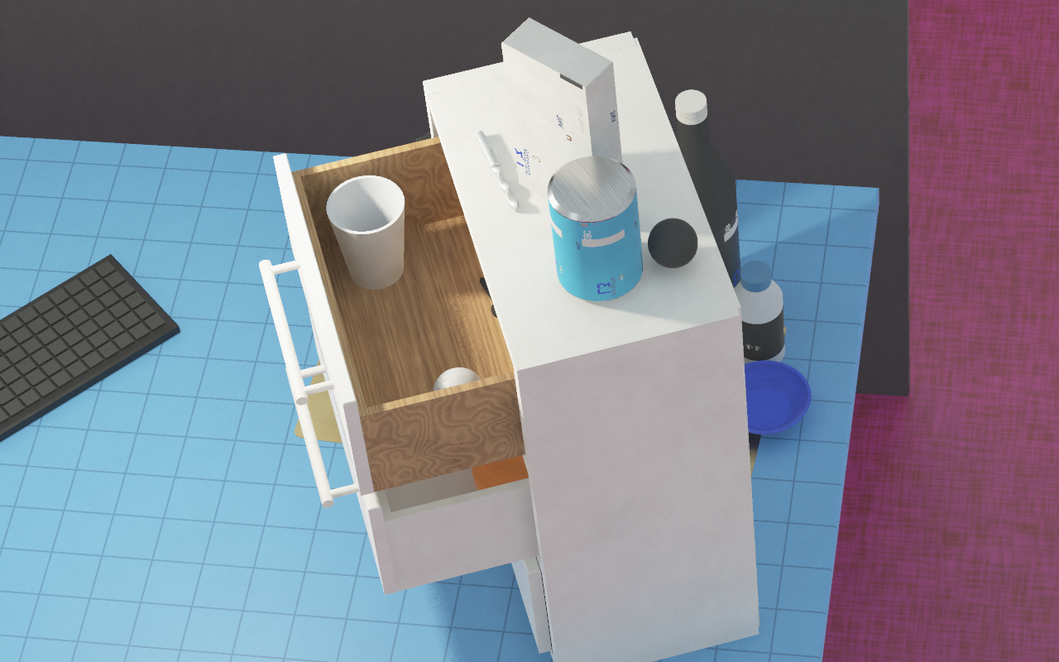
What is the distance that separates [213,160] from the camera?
3.80 meters

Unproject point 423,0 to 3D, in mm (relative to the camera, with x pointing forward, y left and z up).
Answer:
(3908, 117, 363)

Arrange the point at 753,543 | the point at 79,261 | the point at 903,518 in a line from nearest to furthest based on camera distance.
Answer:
the point at 753,543 → the point at 79,261 → the point at 903,518

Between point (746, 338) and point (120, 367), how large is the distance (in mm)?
641

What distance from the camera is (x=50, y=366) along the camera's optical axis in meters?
3.61

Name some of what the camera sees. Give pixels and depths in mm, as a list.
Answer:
- bottle (760, 314): 3488 mm
- ball (673, 242): 3000 mm

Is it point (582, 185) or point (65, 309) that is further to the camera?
point (65, 309)

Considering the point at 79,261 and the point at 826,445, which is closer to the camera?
the point at 826,445

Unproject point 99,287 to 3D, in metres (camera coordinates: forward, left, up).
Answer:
(3.676, 0.444, 0.045)

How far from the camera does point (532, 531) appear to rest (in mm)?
3192

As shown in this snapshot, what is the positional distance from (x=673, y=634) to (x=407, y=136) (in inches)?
37.89

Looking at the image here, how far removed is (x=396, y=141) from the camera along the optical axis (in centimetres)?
409.5

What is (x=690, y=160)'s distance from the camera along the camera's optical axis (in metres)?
3.42

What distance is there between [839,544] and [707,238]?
3.916 feet

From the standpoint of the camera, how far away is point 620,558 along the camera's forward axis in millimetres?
3206

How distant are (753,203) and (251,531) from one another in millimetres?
641

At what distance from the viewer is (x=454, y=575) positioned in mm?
3212

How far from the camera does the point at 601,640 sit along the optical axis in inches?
129.63
